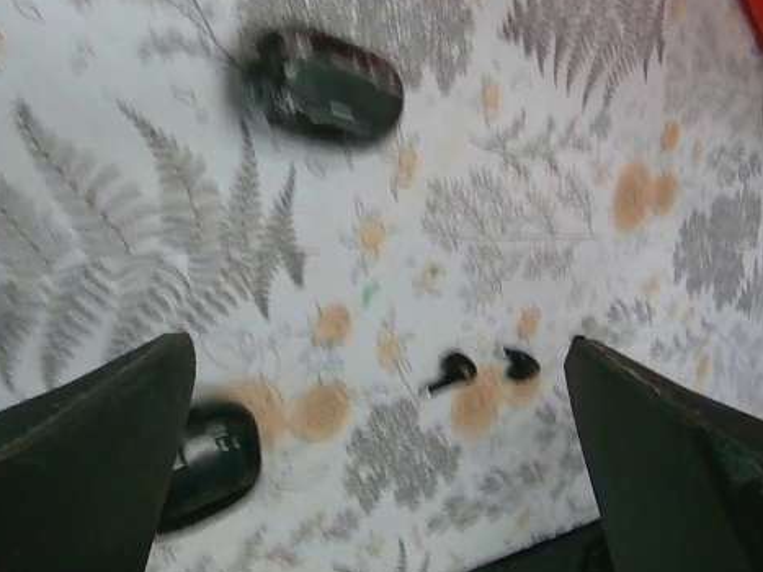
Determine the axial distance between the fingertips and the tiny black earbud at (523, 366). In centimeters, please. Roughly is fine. About 11 cm
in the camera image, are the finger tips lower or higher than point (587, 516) Higher
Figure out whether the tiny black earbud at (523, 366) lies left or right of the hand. Right
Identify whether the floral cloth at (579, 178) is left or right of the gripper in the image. Right
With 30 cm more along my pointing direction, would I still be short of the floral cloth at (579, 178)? No
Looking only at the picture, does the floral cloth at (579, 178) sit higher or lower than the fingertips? Higher
